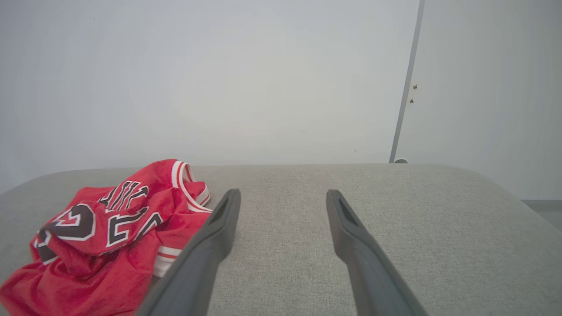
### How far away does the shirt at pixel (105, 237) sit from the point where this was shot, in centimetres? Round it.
Around 21cm.

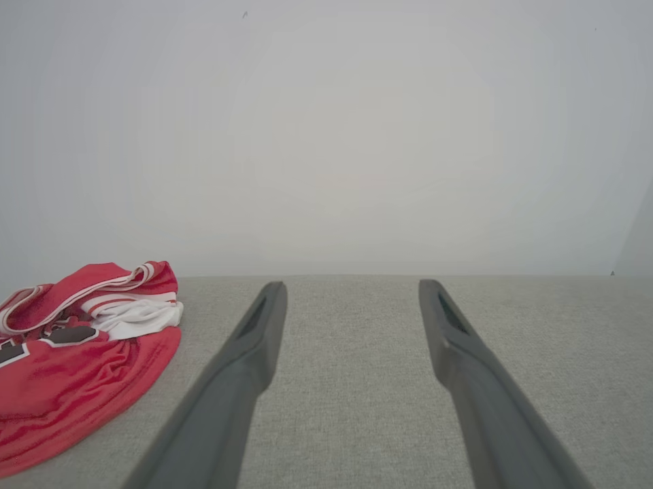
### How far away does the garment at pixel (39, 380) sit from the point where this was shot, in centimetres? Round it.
Around 25cm.

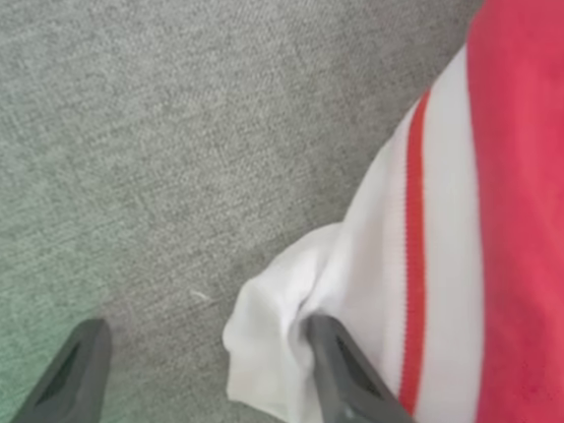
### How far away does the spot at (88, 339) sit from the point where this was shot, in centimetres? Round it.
Around 9cm.

